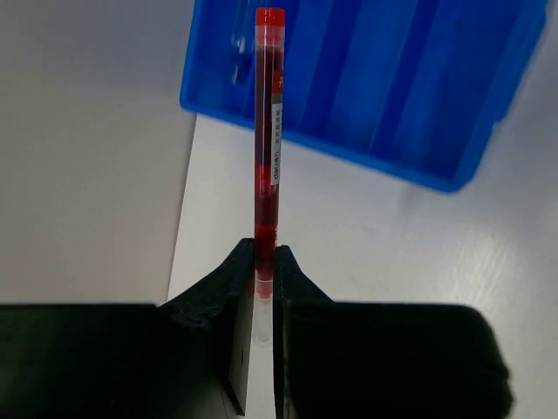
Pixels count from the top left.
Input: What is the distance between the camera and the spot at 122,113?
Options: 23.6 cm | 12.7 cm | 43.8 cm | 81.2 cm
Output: 43.8 cm
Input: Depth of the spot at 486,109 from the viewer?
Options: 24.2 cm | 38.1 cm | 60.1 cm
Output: 24.2 cm
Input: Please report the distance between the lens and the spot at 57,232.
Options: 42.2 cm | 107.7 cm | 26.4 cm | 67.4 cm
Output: 42.2 cm
